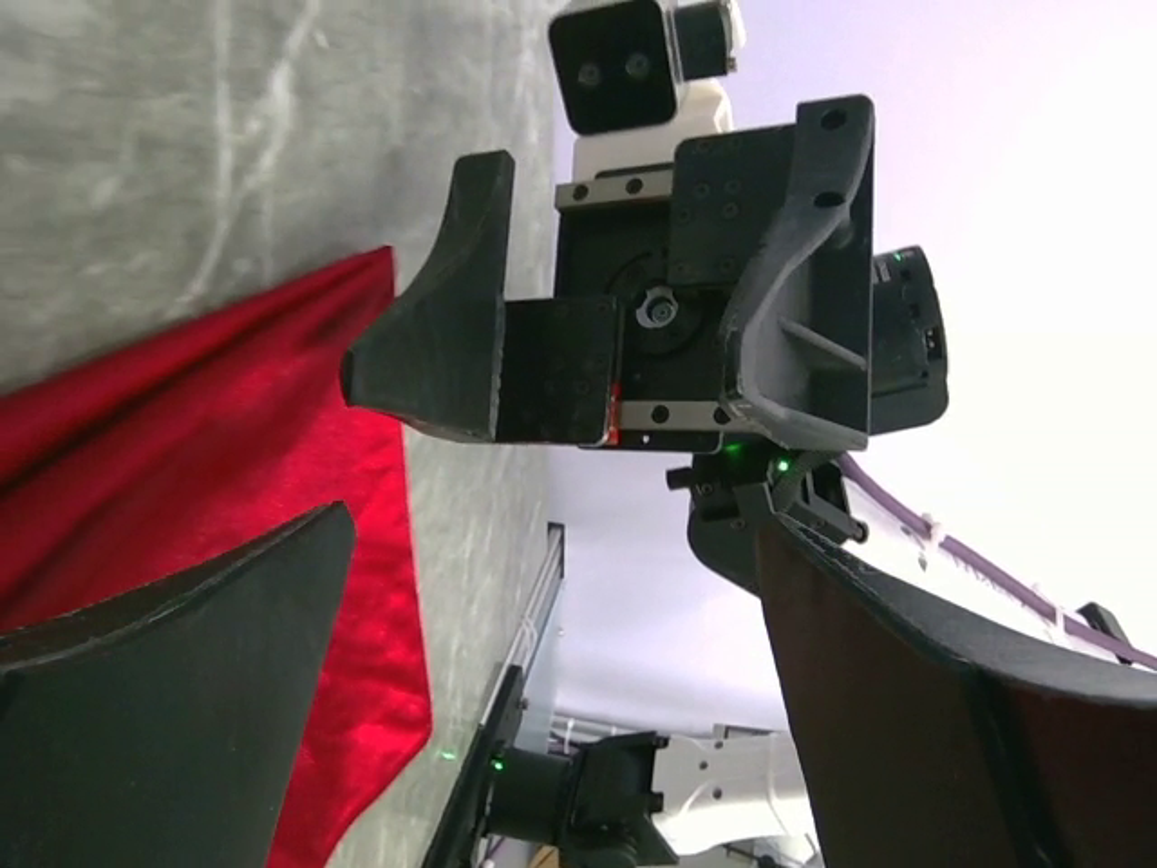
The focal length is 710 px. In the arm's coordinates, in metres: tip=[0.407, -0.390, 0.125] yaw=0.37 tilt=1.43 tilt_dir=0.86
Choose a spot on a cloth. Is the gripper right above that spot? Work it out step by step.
Cloth: at (170, 451)
Going straight down, the gripper lands at: (114, 481)
Offset right in the image ≈ 0.019 m
Offset up in the image ≈ -0.001 m
Image right, in the arm's axes = (cos(yaw), sin(yaw)) = (cos(0.37), sin(0.37)) = (0.932, 0.362)
Image up, in the arm's axes = (-sin(yaw), cos(yaw)) = (-0.362, 0.932)
Move = offset right · image right + offset up · image up = 0.019 · (0.932, 0.362) + (-0.001) · (-0.362, 0.932) = (0.018, 0.006) m
Goal = tip + move = (0.407, -0.390) + (0.018, 0.006) = (0.425, -0.384) m
Distance to move = √(0.018² + 0.006²) = 0.019 m
Lined up (within 0.02 m)? 0.019 < 0.02, so yes
